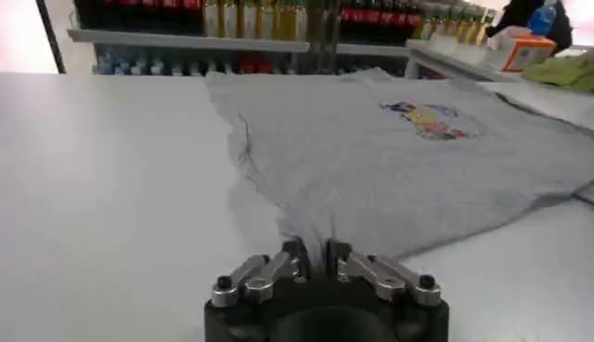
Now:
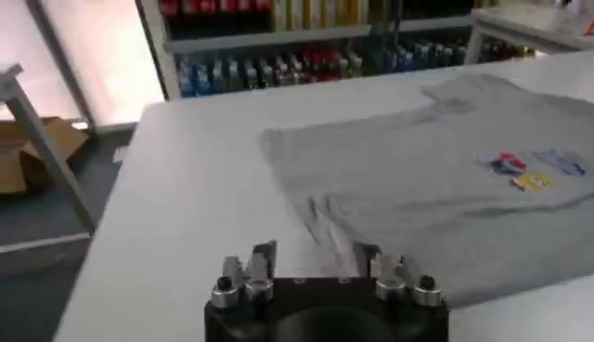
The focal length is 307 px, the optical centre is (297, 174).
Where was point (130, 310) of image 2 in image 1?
out of view
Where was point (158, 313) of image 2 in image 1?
out of view
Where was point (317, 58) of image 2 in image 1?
[254, 69]
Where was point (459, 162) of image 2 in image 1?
[315, 168]
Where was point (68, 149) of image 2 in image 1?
out of view
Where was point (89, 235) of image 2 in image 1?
out of view
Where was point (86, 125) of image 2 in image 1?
out of view
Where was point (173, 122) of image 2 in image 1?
out of view
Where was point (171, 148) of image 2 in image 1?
out of view
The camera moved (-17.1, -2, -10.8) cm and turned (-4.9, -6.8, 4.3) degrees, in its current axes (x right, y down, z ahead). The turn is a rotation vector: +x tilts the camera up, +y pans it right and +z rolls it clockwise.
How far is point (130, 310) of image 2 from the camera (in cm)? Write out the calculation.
Match in image 1: out of view, so can't triangulate
Estimated depth ~ 26.9 cm
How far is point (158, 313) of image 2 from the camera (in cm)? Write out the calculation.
Match in image 1: out of view, so can't triangulate
Estimated depth ~ 26.7 cm
